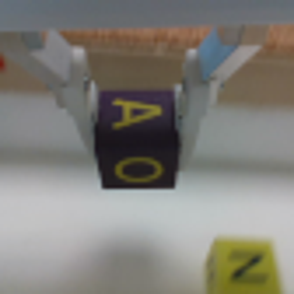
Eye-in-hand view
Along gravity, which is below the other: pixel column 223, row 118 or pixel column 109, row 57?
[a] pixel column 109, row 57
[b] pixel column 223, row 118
b
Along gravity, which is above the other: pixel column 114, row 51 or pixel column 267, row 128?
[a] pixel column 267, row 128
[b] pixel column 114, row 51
b
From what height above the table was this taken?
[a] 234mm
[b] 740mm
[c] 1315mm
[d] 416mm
a
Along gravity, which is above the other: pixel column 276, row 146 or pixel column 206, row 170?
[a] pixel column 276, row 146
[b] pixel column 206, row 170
a
